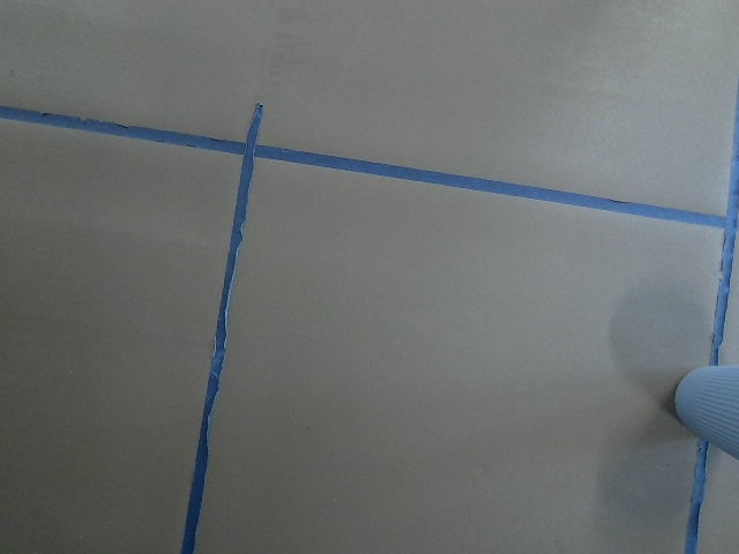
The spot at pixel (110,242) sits 42.3 cm from the camera.
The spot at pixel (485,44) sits 44.3 cm from the camera.
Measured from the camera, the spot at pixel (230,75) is 43.3 cm away.
